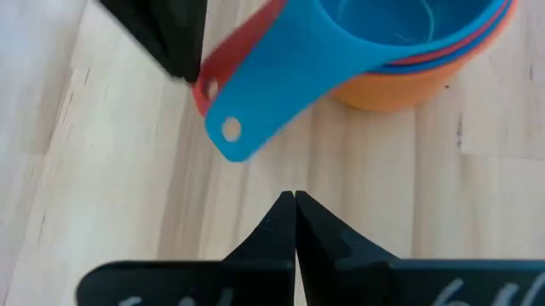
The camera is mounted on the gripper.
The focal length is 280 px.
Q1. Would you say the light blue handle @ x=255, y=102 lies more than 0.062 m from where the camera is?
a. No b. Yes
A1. b.

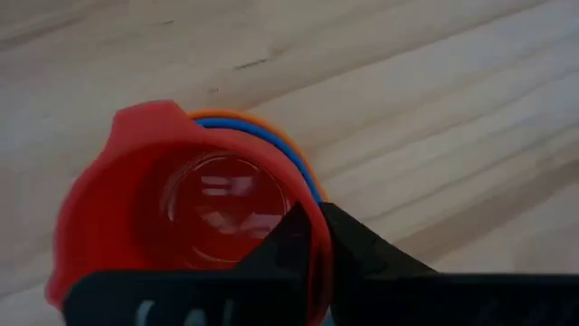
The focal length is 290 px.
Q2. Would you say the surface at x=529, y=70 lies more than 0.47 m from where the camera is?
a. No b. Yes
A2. a.

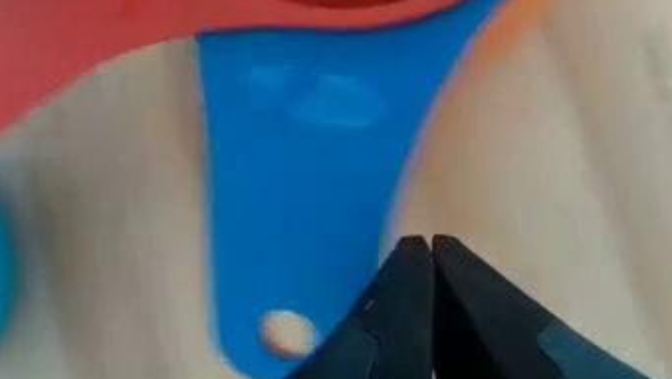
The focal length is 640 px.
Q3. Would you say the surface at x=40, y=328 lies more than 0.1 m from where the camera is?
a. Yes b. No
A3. a.

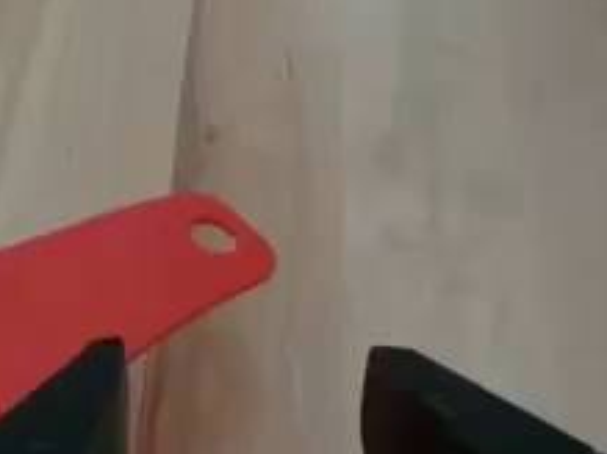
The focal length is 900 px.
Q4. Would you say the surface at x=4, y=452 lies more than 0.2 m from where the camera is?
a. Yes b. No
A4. b.

